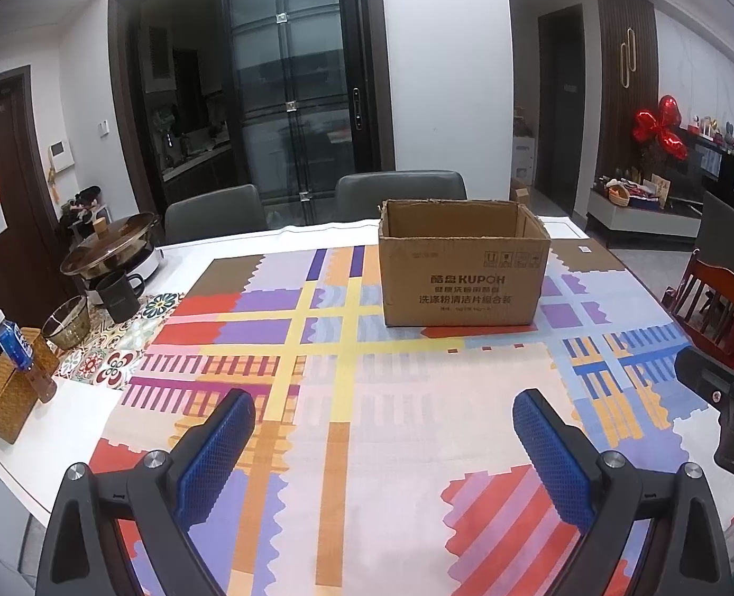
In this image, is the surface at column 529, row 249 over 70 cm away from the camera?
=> no
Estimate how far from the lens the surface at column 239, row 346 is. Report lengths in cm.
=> around 49.7 cm
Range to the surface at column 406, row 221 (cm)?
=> around 54.1 cm
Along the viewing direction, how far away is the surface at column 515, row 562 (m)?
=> around 0.203 m
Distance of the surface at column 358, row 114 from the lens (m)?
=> around 1.436 m
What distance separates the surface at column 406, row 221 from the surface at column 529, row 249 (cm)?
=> around 22.3 cm
